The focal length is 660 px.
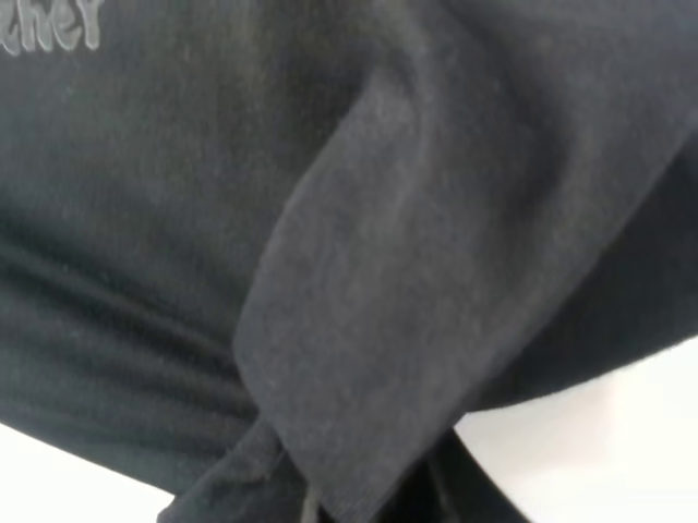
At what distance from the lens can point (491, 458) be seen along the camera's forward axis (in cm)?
18.0

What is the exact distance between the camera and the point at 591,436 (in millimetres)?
176

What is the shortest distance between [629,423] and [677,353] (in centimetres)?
2.2

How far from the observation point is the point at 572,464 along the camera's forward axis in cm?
17.6

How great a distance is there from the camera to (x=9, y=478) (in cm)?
20.3

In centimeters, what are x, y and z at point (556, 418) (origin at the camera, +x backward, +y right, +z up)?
(-17.8, 5.4, -4.2)

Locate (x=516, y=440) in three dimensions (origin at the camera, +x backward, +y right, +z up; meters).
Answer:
(-0.179, 0.044, -0.048)

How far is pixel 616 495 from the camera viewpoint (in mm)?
174

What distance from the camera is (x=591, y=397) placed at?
0.579 feet

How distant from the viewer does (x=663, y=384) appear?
0.570 feet

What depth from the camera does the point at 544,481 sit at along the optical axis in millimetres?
177

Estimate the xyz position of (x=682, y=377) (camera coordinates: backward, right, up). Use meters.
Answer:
(-0.173, 0.085, -0.030)

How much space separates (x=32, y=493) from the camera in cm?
20.2
